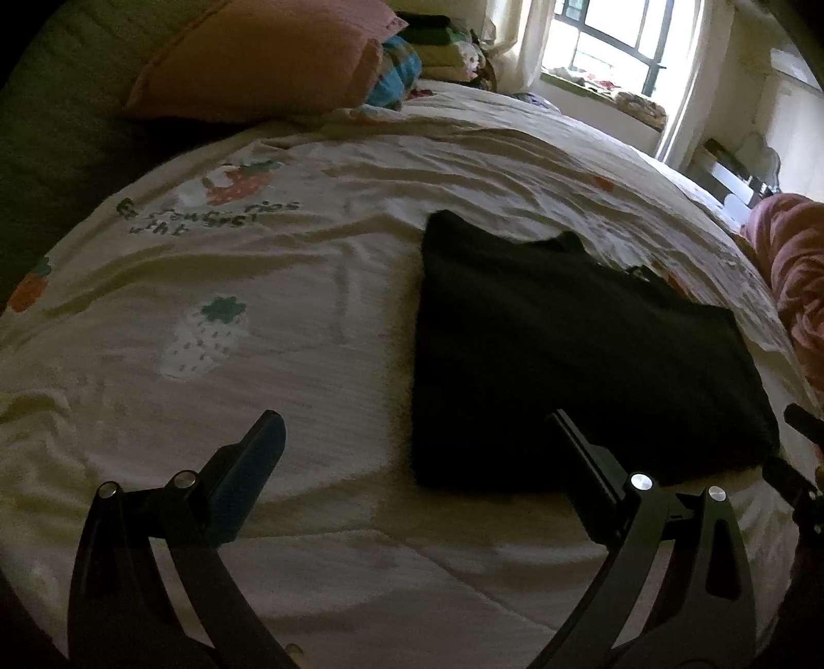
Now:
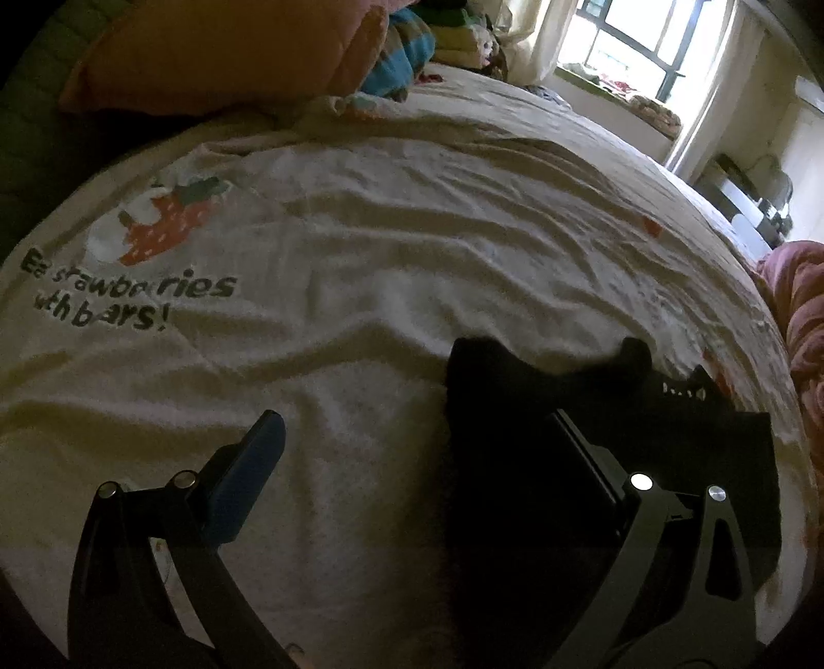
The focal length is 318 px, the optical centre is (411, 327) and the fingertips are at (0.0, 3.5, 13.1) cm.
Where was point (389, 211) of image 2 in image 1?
[392, 171]
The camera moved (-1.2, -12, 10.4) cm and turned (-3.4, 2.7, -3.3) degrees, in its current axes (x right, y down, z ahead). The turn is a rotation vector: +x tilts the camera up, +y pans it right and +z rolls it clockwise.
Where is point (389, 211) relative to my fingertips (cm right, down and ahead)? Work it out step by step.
In image 1: (392, 171)
Lens distortion: too large to triangulate
Estimated depth ≈ 23.6 cm
Right of the camera ≈ -1.7 cm
Down from the camera ≈ -9.1 cm
From the fingertips = (right, down, depth) − fingertips = (-1.7, -9.1, 23.6) − (0.0, 3.5, 13.1) = (-1.7, -12.6, 10.5) cm
Would closing now pinch that exact spot? no
